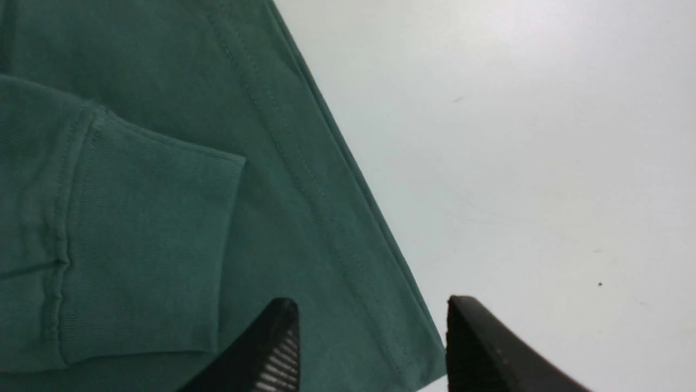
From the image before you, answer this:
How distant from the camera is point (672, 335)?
25.5cm

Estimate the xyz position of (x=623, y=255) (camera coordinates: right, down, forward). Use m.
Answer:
(0.129, 0.025, 0.241)

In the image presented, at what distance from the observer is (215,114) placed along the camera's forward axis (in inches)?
7.63

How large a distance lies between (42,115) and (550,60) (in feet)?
0.675

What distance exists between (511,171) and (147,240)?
0.158 meters

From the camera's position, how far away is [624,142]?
0.759 ft

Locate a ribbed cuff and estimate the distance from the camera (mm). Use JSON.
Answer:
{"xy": [147, 255], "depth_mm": 199}

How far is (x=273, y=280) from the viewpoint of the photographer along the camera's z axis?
21.1 cm

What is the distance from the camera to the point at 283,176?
8.02 inches

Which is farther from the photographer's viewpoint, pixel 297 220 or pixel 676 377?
pixel 676 377

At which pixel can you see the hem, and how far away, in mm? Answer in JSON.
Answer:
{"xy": [337, 218], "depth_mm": 211}

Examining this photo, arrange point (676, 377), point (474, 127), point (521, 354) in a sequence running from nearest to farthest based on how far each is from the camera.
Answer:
point (521, 354), point (474, 127), point (676, 377)

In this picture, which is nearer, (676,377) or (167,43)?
(167,43)

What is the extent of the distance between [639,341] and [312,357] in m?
0.166

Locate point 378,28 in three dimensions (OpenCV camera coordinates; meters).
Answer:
(0.008, -0.072, 0.201)

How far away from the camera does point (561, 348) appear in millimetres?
244

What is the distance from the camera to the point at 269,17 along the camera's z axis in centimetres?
19.2

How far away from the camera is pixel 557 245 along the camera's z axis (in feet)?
0.766

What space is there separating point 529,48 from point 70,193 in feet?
0.644
